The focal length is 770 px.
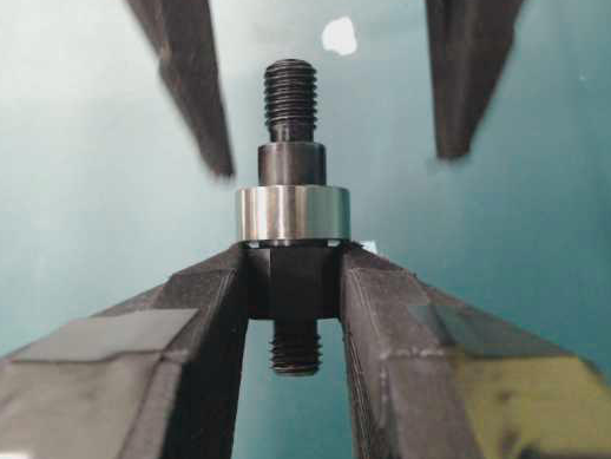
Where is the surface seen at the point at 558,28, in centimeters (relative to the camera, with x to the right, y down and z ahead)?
(8.7, -6.9, 26.3)

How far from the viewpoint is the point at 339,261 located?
14.7 centimetres

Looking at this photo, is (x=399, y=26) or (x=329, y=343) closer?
(x=329, y=343)

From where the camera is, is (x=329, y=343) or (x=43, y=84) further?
(x=43, y=84)

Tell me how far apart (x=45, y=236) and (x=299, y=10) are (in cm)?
11.8

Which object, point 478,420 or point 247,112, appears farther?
point 247,112

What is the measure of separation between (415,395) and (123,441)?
0.027 meters

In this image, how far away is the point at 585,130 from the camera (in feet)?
0.805

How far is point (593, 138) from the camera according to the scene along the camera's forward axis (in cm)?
24.4

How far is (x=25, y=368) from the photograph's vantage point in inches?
2.96

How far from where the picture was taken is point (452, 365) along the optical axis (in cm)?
7.6

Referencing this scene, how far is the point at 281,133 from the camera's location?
0.154m

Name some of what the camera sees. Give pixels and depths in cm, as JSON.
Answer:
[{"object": "shaft", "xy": [291, 124], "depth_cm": 15.4}, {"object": "washer", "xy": [291, 214], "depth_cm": 14.8}]

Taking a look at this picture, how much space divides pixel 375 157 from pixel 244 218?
0.102 m

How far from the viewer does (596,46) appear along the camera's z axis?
25.9cm

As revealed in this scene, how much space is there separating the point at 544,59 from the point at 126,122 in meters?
0.142

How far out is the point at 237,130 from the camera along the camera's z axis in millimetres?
256

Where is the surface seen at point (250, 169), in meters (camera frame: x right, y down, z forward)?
(-0.018, -0.019, 0.248)
